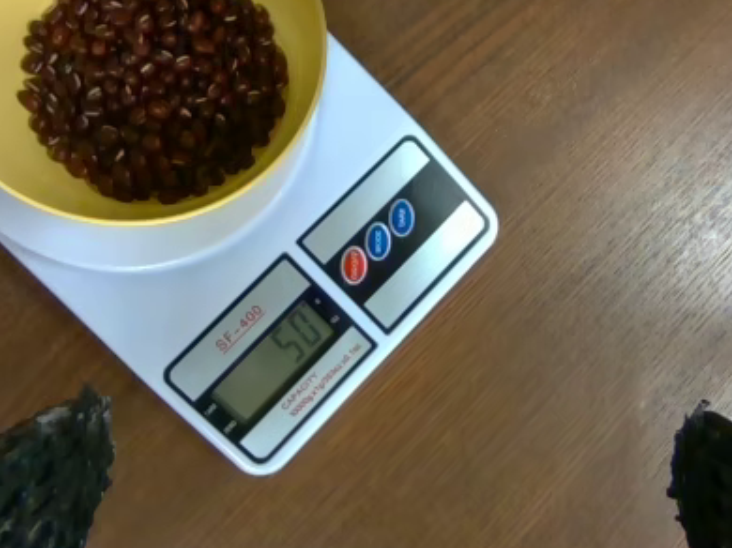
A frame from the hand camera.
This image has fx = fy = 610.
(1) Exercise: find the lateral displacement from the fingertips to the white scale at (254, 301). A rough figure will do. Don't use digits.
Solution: Six centimetres to the left.
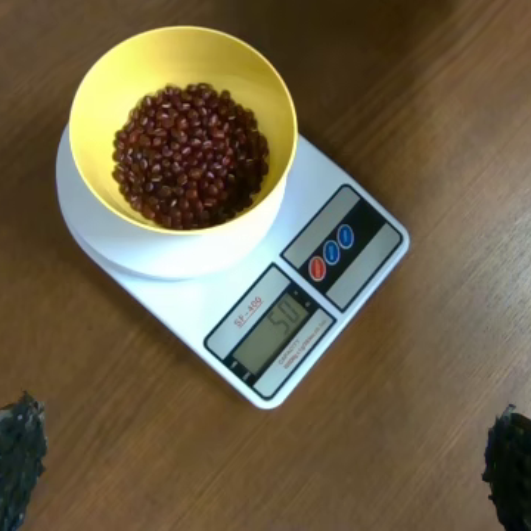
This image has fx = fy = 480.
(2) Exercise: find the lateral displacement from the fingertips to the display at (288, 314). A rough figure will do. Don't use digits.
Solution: One centimetre to the right.
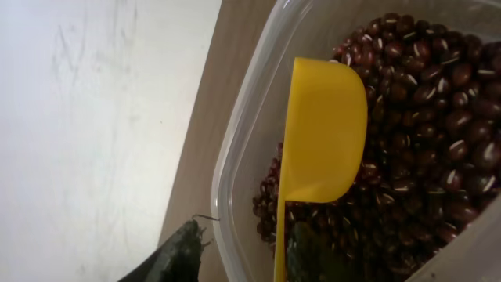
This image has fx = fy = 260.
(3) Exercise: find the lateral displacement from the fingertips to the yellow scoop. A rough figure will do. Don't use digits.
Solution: Three centimetres to the right.
